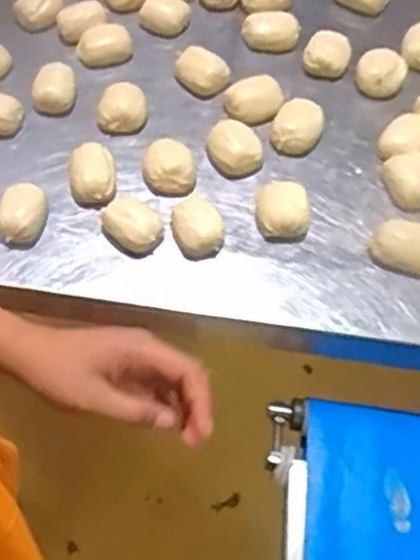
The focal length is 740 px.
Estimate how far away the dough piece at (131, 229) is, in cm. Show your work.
Edges: (106, 206), (159, 244)
Actual size ≈ 6.1 cm
Apparent size = sqrt((159 - 106)^2 + (244 - 206)^2) = 65 px
Depth = focal length * actual size / apparent size = 740 * 6.1 / 65 = 69.4 cm
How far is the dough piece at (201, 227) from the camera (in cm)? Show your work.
Edges: (196, 195), (196, 260)
Actual size ≈ 6.1 cm
Apparent size = 260 - 195 = 65 px
Depth = focal length * actual size / apparent size = 740 * 6.1 / 65 = 69.4 cm
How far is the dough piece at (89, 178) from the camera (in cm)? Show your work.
Edges: (91, 141), (91, 206)
Actual size ≈ 6.3 cm
Apparent size = 206 - 141 = 65 px
Depth = focal length * actual size / apparent size = 740 * 6.3 / 65 = 71.7 cm
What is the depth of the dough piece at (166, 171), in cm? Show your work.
Edges: (169, 137), (169, 196)
Actual size ≈ 5.8 cm
Apparent size = 196 - 137 = 59 px
Depth = focal length * actual size / apparent size = 740 * 5.8 / 59 = 72.7 cm
